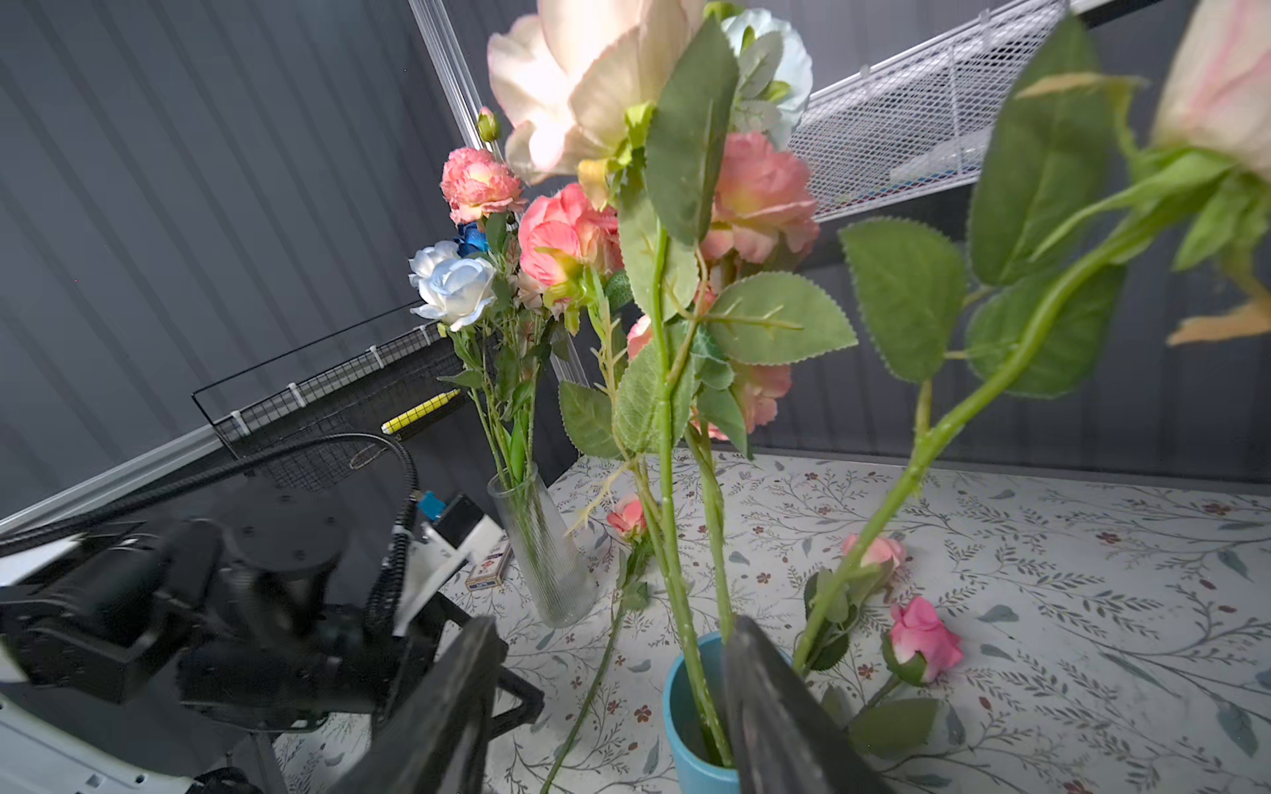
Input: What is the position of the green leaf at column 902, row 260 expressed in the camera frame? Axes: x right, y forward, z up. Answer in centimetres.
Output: 7.5, 11.4, 3.1
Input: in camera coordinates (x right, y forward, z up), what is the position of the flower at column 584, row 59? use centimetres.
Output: -0.9, 14.2, 9.8
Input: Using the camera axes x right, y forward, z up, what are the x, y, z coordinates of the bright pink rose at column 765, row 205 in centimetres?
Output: 6.0, 17.5, 6.7
